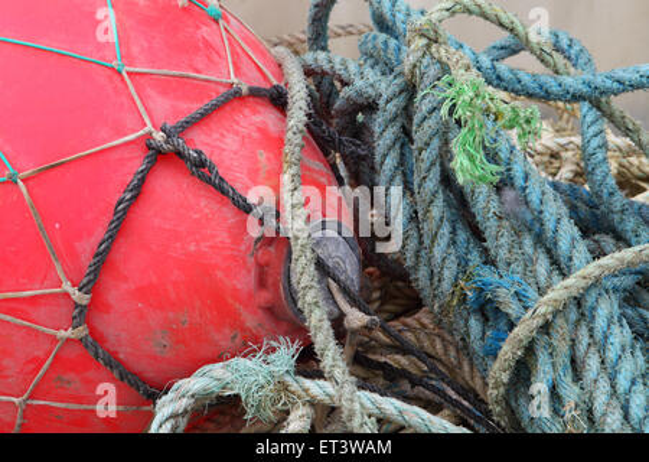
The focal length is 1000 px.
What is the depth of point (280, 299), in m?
0.995
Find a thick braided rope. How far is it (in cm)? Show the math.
Pixel: (306, 250)
Edges: (277, 51), (352, 429)
Apparent span = sqrt((352 - 277)**2 + (429 - 51)**2) = 385 px
Actual span ~ 36.3 cm
Distance from the camera = focal length * actual span / apparent span = 1000 * 36.3 / 385 = 94.3 cm
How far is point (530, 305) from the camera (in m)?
0.982
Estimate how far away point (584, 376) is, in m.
0.954
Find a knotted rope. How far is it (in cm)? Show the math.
Pixel: (277, 394)
Edges: (173, 386), (465, 429)
Apparent span = sqrt((465 - 173)**2 + (429 - 386)**2) = 295 px
Actual span ~ 27.5 cm
Distance from the camera = focal length * actual span / apparent span = 1000 * 27.5 / 295 = 93.2 cm
